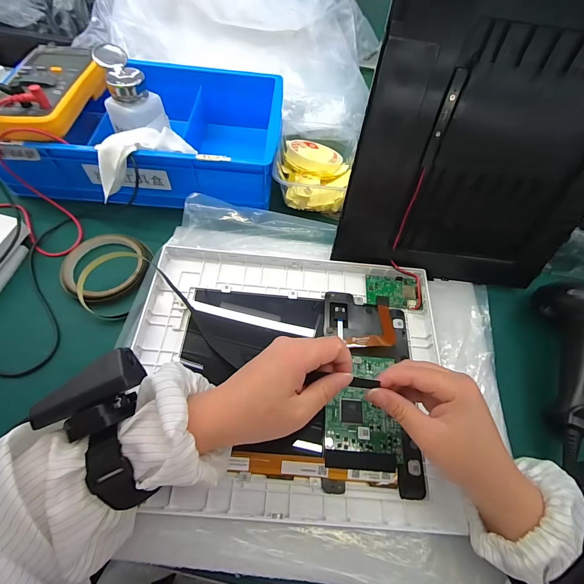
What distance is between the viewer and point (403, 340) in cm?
35.1

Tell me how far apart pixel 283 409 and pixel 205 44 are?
0.661 m

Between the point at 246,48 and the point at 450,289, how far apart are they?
57.4cm

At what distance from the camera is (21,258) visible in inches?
15.26

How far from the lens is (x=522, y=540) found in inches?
8.24

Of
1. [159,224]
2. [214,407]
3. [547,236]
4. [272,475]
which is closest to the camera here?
[214,407]

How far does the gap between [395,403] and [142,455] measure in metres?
0.175

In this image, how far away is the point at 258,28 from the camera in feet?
1.914

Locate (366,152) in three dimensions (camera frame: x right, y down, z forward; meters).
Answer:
(0.066, -0.124, 0.292)

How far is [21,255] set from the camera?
15.24 inches

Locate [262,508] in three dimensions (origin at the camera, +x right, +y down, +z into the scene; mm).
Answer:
(-24, 179, 272)

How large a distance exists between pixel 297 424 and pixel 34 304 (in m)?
0.327

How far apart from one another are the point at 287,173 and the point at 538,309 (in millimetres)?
358

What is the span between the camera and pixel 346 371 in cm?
24.9

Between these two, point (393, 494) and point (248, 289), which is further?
point (248, 289)

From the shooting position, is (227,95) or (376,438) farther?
(227,95)

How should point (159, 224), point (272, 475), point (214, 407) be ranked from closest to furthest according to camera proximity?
point (214, 407), point (272, 475), point (159, 224)

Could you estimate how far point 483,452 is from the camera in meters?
0.214

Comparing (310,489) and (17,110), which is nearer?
(310,489)

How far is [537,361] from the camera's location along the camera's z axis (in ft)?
1.197

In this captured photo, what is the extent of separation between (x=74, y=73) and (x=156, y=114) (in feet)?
0.392

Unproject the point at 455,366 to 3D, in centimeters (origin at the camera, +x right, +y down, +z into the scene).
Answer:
(17.3, 7.9, 34.7)

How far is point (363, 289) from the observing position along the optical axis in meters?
0.380
